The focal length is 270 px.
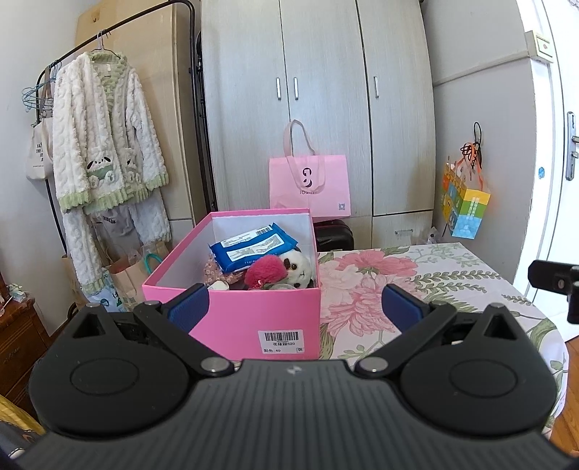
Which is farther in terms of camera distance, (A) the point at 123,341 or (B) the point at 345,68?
(B) the point at 345,68

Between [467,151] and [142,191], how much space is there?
1325mm

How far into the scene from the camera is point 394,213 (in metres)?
1.244

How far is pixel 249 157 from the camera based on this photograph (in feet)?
3.672

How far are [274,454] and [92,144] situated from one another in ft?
3.501

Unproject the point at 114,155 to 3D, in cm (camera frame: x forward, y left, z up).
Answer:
(85.0, 68.1, 26.1)

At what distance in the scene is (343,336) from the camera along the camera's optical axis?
1.103ft

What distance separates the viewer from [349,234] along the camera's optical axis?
3.390 ft

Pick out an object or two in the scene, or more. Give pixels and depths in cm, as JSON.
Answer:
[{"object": "panda plush", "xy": [299, 269], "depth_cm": 41.1}, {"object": "fluffy robe", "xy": [105, 145], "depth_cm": 79.9}, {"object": "floral-cloth table", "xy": [427, 286], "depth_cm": 42.2}, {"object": "pink tote bag", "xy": [309, 186], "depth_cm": 105.5}, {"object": "blue wipes pack", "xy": [252, 250], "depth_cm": 41.7}, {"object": "pink pompom", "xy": [264, 271], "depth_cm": 36.9}]

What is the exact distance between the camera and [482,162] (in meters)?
0.809

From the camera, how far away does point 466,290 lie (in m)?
0.390

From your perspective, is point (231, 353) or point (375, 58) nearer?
point (231, 353)

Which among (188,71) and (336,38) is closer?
(336,38)

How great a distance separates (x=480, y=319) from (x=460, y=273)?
0.458m

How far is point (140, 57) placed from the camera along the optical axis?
1008 mm

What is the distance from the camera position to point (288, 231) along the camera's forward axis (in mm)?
537

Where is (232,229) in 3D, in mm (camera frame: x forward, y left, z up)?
(543, 121, -12)

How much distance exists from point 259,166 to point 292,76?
1.365 ft
